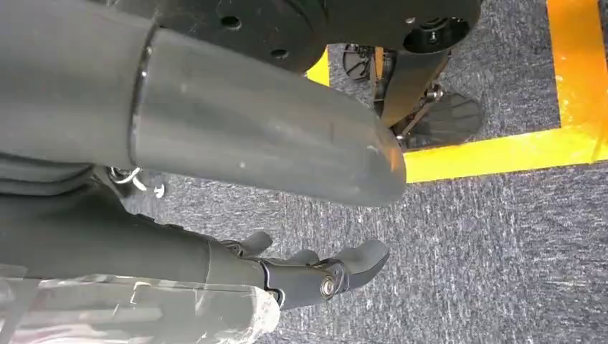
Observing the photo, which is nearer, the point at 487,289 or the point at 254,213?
the point at 487,289

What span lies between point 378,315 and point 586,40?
532 millimetres

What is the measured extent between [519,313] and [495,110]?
310 mm

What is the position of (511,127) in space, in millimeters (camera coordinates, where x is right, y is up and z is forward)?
(321, 72, 477)

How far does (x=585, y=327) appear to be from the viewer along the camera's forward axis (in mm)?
420

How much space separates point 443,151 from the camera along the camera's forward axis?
0.524m

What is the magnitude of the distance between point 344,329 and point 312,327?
0.229 feet

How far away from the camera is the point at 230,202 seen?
2.539 feet

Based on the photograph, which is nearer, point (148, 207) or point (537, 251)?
point (537, 251)

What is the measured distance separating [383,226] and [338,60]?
35.6cm

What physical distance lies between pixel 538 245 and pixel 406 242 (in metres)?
0.191

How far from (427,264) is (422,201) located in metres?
0.107

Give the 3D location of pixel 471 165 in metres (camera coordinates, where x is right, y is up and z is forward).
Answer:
(0.271, 0.015, 0.502)

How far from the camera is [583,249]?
424 mm

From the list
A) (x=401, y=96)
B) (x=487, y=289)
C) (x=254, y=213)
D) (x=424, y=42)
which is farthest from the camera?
(x=254, y=213)

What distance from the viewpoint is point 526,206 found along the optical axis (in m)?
0.458

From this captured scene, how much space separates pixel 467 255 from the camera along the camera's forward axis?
0.494 metres

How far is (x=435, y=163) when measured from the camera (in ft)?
1.739

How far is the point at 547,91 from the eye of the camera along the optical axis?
0.456 meters

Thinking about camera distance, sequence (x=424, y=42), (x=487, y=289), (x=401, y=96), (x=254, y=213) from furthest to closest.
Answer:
1. (x=254, y=213)
2. (x=487, y=289)
3. (x=401, y=96)
4. (x=424, y=42)

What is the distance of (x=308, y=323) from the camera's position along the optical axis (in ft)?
2.048

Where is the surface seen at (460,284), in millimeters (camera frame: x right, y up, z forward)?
(251, -177, 495)

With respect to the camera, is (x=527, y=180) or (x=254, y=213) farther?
(x=254, y=213)
